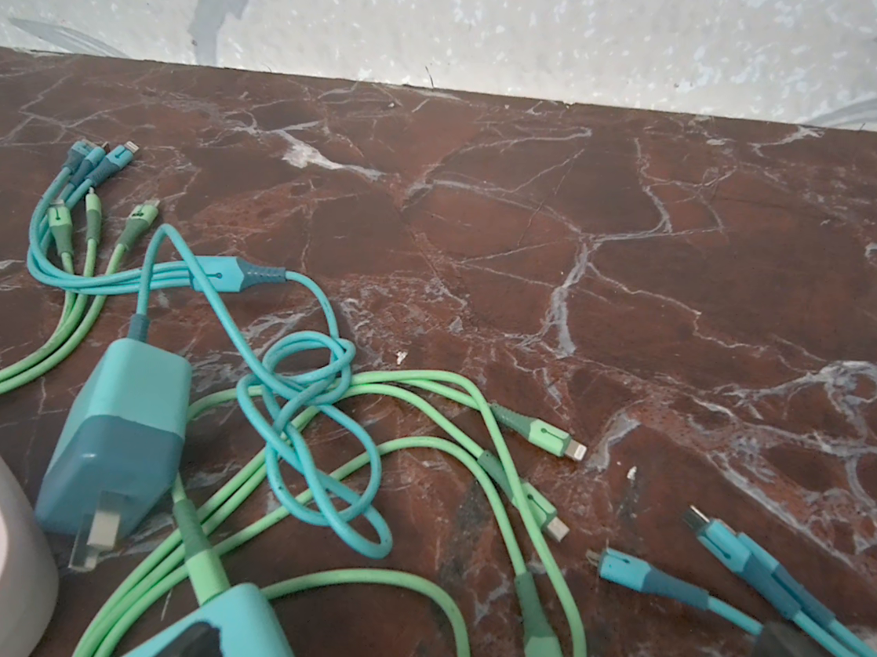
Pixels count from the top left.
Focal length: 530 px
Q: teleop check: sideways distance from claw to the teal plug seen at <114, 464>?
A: Left by 10.1 cm.
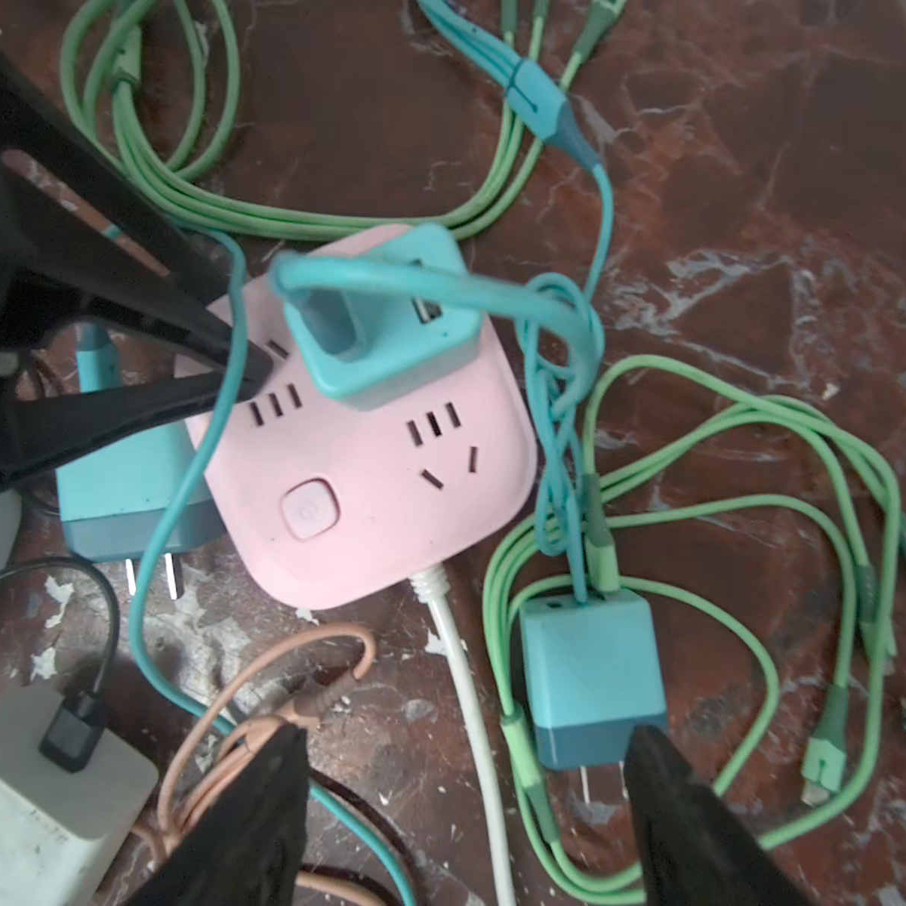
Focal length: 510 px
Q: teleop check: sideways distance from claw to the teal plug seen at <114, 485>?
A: Left by 10.4 cm.
